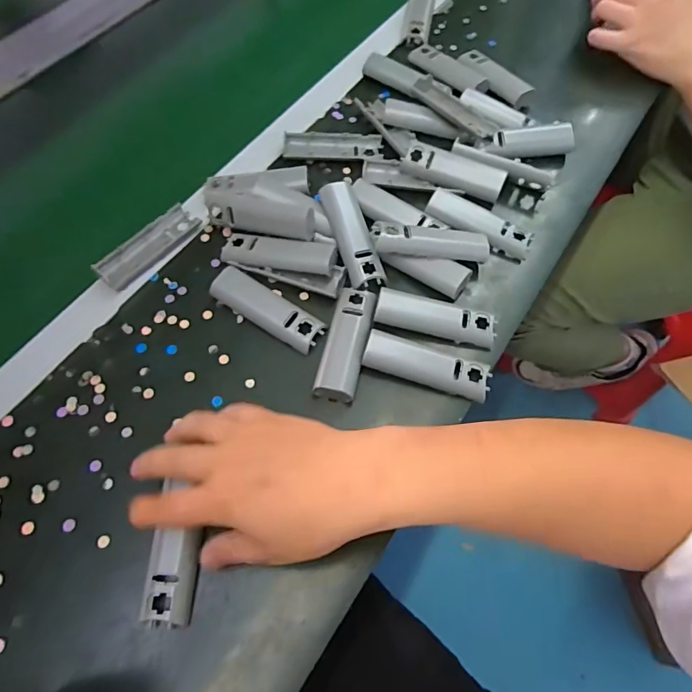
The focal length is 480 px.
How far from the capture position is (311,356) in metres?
0.406

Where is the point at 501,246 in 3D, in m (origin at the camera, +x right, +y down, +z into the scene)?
(0.147, -0.094, 0.454)

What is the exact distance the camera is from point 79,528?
0.346 meters

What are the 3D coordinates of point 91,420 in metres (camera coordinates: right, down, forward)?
(-0.203, 0.059, 0.382)

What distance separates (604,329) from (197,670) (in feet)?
2.702

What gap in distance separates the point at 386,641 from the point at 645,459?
1.266 ft

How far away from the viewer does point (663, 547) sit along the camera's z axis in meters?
0.267

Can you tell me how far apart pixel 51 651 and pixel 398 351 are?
1.041 ft

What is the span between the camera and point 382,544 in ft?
1.108

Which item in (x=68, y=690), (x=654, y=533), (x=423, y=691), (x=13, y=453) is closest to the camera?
(x=654, y=533)

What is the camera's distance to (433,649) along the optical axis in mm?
541

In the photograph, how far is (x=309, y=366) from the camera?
1.324 feet

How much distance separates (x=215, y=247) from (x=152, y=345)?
4.53 inches

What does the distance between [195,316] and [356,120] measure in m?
0.300

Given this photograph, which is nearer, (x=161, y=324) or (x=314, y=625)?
(x=314, y=625)

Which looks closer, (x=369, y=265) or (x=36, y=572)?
(x=36, y=572)

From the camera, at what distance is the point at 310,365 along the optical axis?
404mm

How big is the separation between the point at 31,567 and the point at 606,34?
789 mm

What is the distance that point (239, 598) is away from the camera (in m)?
0.325

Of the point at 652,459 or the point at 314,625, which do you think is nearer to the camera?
the point at 652,459

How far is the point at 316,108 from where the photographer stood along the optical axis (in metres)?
0.559

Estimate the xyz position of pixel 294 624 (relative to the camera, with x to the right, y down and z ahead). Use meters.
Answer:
(-0.034, 0.184, 0.317)

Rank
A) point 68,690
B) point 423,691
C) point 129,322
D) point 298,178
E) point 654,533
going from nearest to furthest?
point 654,533, point 68,690, point 129,322, point 298,178, point 423,691
